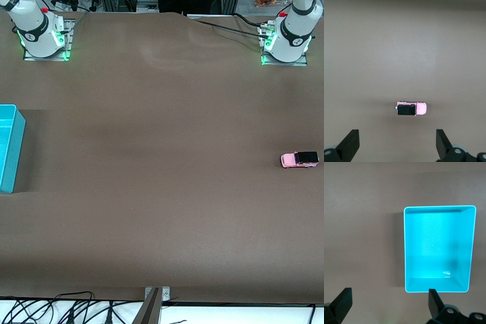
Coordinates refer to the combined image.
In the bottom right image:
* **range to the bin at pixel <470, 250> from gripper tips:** 39 cm
